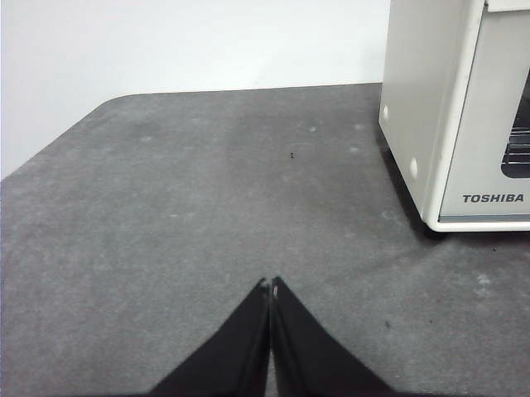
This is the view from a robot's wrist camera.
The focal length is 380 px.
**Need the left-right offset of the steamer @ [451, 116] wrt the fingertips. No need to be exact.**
I'd say 12 centimetres to the right.

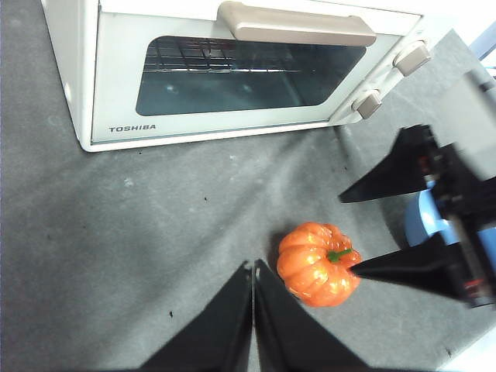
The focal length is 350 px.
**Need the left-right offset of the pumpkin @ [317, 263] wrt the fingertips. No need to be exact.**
I'd say 6 centimetres to the right.

